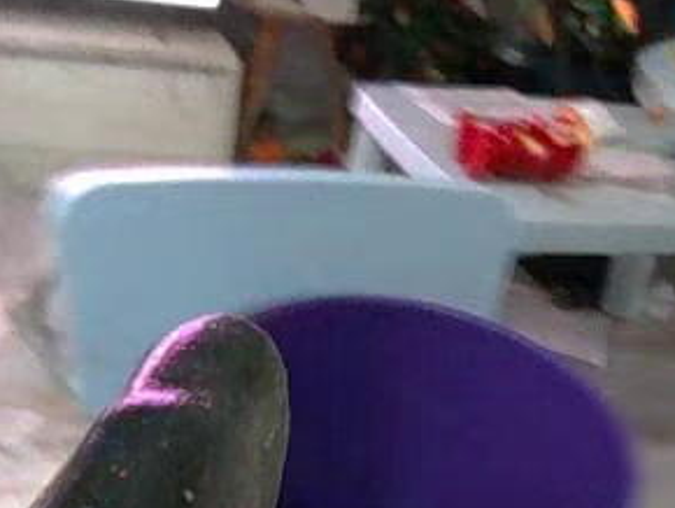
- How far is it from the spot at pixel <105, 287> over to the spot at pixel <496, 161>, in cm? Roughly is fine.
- roughly 69 cm
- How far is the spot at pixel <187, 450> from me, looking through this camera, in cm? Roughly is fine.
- Estimated at 7 cm.
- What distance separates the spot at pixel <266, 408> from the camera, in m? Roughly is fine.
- Maybe 0.09 m.
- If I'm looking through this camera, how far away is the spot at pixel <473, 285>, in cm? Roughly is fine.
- Its depth is about 85 cm.
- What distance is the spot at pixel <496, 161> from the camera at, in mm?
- About 1268 mm.
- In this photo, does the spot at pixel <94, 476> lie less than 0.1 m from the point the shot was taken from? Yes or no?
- yes
